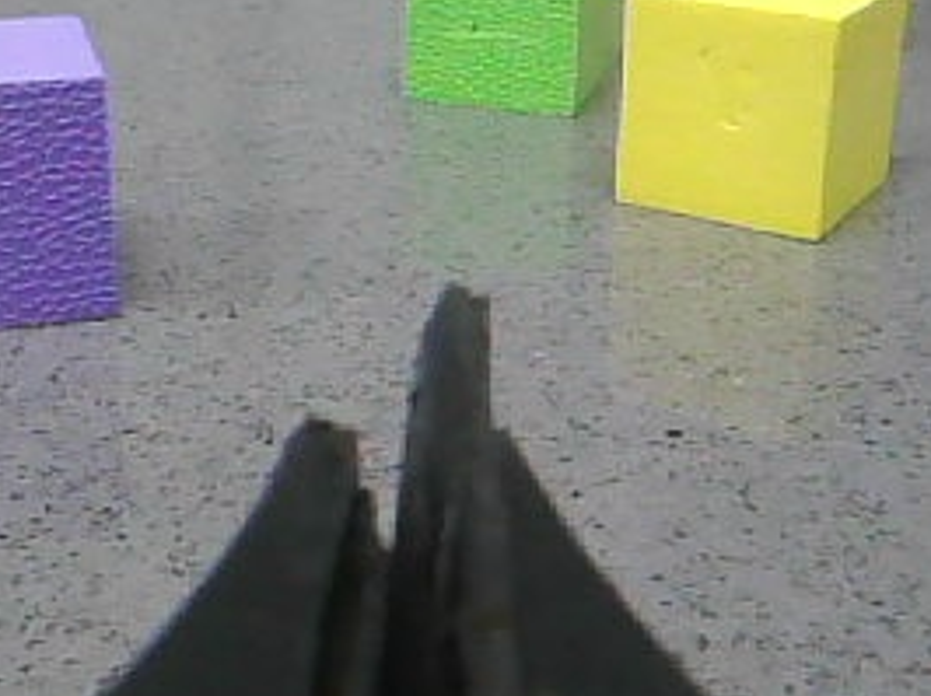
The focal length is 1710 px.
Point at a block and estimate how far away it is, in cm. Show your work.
Location: (761, 61)
Edge pixels: (625, 78), (893, 111)
Span in the image = √((893 - 625)² + (111 - 78)²) = 270 px
Real span ≈ 7.7 cm
Distance from the camera = focal length · real span / span in the image = 1710 · 7.7 / 270 = 48.8 cm
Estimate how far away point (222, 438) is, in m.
0.350
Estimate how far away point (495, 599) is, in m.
0.093
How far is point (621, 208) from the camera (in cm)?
47.8
